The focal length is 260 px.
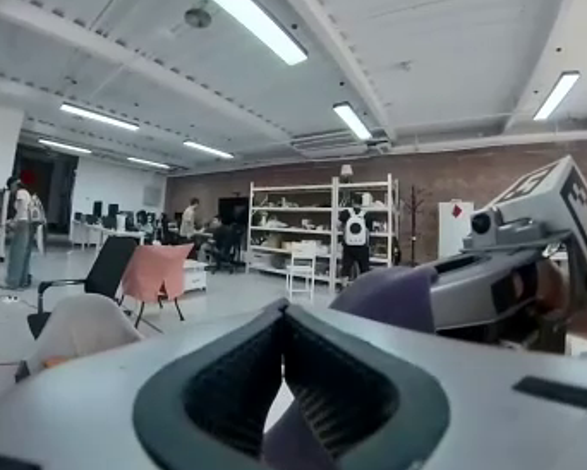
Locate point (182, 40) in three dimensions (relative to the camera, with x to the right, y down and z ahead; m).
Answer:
(-1.114, -1.927, 1.996)

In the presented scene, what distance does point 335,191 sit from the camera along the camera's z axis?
15.193 feet

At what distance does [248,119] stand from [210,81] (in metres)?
1.033

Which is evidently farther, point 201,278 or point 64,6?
point 201,278

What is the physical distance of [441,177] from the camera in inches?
164.12

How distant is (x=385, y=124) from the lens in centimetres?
368.1

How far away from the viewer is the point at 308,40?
206.0cm

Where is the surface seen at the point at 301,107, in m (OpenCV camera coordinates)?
(0.136, -1.910, 3.576)

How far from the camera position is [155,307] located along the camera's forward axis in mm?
3003

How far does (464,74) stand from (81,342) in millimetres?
3953

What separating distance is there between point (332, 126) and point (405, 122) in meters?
1.277

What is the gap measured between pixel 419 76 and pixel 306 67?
4.516 ft

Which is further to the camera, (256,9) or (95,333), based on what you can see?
(256,9)

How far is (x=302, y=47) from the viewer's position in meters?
1.751

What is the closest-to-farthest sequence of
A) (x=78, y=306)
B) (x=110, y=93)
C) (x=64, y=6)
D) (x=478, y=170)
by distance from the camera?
(x=78, y=306) → (x=64, y=6) → (x=110, y=93) → (x=478, y=170)

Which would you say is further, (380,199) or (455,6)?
(380,199)

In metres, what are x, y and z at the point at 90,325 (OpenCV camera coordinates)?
(-0.791, 0.395, 0.868)

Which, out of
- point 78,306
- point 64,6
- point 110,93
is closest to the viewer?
point 78,306

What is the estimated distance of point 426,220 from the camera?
167.62 inches

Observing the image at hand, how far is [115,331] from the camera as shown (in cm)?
92.3

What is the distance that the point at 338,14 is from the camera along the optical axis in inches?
66.57

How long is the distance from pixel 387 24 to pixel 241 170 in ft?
13.122

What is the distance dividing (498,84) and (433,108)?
3.374 ft
